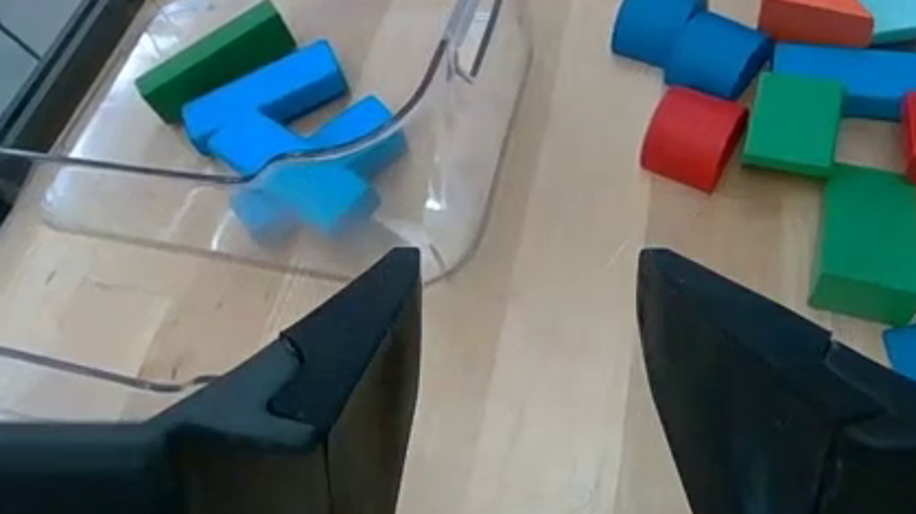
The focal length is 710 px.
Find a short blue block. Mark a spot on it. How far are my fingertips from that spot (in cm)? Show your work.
Where the fingertips would meet: at (530, 293), depth ~ 11.0 cm
Short blue block: at (718, 55), depth ~ 27.7 cm
Forward = object depth - fingertip depth = 27.7 - 11.0 = 16.7 cm
Right of the fingertips ~ 8.9 cm
Down from the fingertips ~ -6.4 cm
Distance = sqrt(forward**2 + right**2 + down**2) = sqrt(16.7**2 + 8.9**2 + (-6.4)**2) = 20.0 cm
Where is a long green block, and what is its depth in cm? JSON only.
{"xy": [868, 274], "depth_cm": 21.6}
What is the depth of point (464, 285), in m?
0.266
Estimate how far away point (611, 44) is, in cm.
31.1
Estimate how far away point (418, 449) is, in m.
0.236
